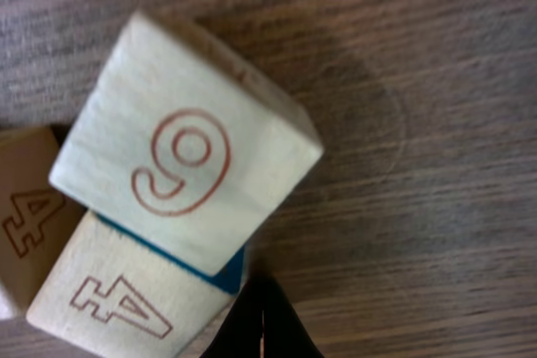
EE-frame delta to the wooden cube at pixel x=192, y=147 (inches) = left: 0.4, then up: 2.2, then back: 1.1
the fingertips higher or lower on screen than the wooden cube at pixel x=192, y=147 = lower
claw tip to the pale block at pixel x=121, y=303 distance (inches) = 1.8
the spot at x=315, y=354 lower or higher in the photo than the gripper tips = lower
